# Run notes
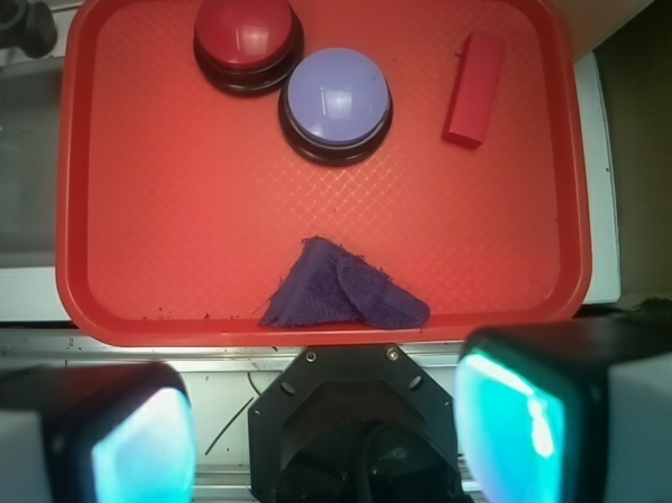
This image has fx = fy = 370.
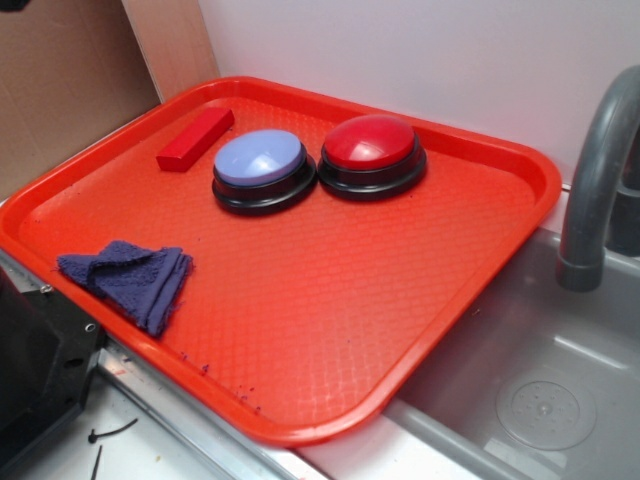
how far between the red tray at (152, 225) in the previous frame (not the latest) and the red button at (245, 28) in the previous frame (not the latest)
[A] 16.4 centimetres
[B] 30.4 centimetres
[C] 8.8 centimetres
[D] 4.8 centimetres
A
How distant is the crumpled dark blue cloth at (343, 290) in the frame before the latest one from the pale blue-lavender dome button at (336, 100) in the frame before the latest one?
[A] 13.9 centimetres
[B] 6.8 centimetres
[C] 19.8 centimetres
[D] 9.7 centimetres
A
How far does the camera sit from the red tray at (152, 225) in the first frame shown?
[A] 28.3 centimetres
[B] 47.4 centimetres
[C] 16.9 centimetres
A
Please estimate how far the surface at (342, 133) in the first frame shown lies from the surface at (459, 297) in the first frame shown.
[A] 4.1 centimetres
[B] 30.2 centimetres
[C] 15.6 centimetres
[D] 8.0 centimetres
C
